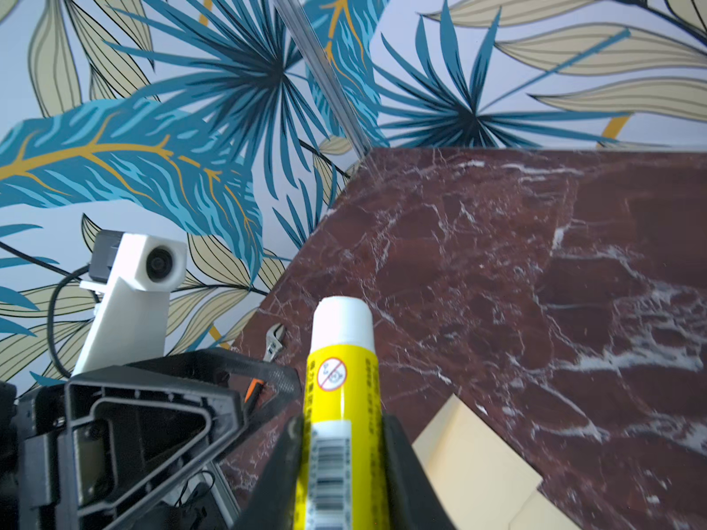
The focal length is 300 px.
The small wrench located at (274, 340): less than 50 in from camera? Yes.
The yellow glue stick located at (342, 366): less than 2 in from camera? No.
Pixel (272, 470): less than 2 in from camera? No.
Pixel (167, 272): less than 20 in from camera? Yes.
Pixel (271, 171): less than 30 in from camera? Yes.
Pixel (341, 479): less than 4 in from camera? Yes.
